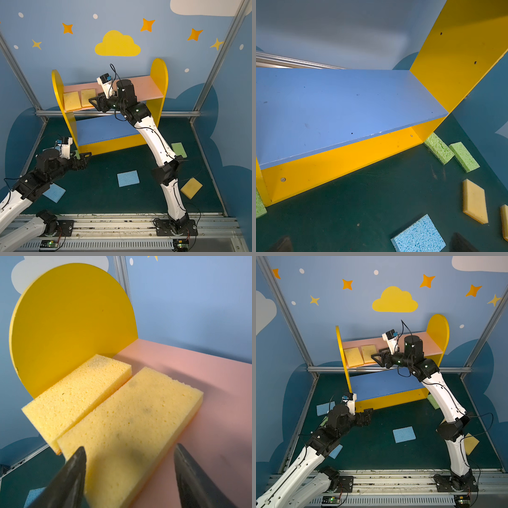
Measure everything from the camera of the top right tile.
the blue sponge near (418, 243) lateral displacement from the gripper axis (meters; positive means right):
+0.111
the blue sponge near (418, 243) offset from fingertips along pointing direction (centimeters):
16.6
